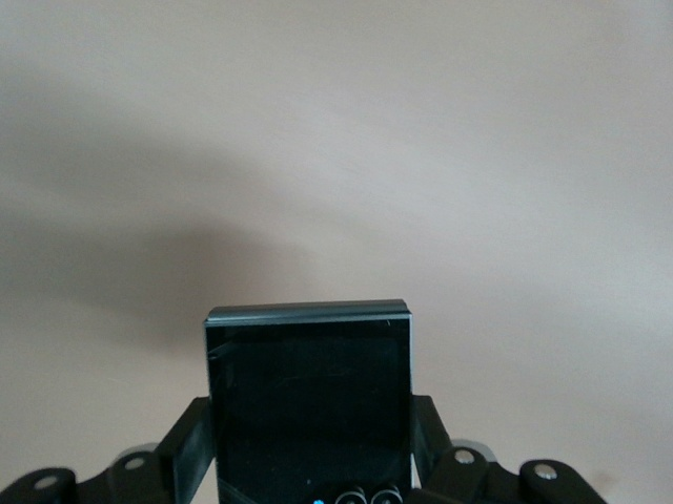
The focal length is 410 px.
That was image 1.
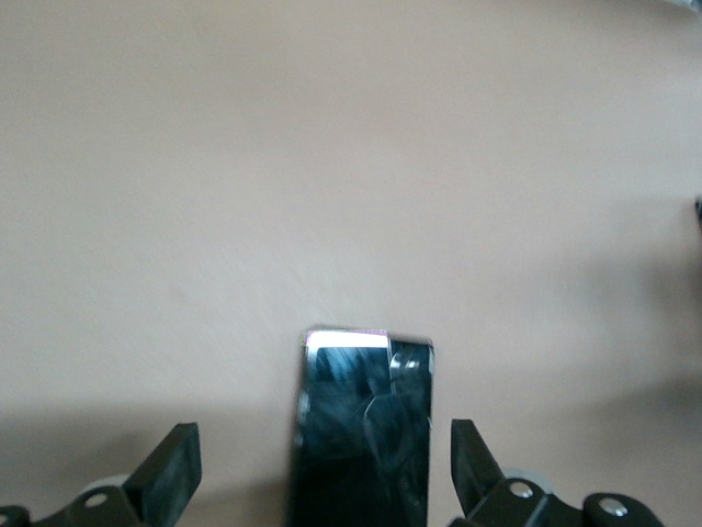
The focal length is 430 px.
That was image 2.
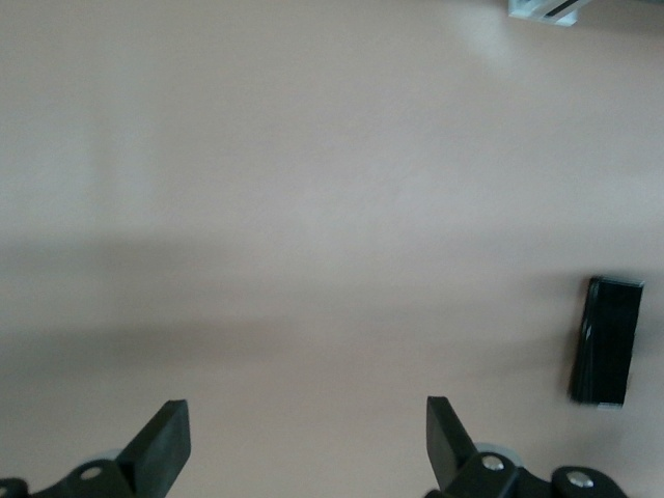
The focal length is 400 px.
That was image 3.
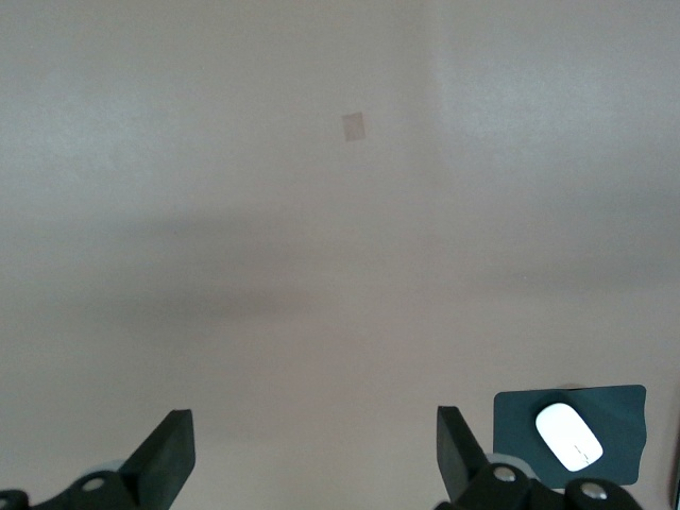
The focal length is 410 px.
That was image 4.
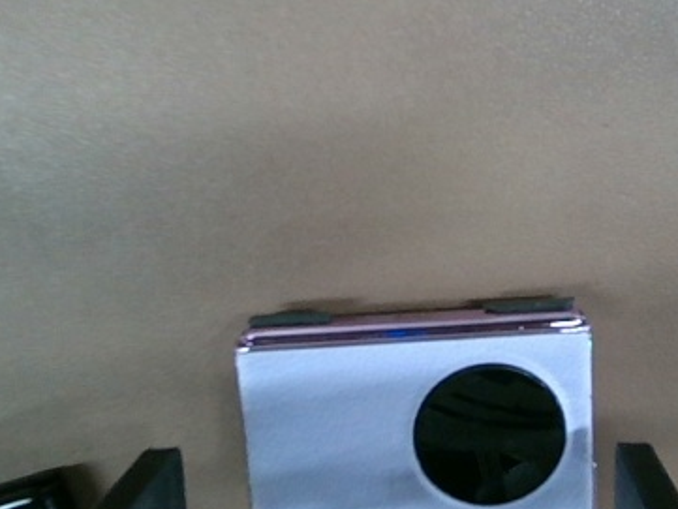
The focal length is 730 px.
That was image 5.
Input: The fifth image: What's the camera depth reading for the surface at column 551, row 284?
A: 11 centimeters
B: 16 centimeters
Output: B
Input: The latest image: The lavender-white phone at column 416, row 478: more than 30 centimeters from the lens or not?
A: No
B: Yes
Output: A
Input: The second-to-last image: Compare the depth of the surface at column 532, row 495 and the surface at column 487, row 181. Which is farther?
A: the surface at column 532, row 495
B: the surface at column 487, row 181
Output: B
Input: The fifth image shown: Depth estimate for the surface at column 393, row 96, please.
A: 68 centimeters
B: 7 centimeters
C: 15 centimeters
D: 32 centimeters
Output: C
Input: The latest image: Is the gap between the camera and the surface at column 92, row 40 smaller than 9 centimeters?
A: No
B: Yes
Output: A
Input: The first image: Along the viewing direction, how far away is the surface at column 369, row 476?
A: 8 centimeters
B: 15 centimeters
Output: B
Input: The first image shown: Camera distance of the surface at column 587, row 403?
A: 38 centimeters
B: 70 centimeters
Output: A
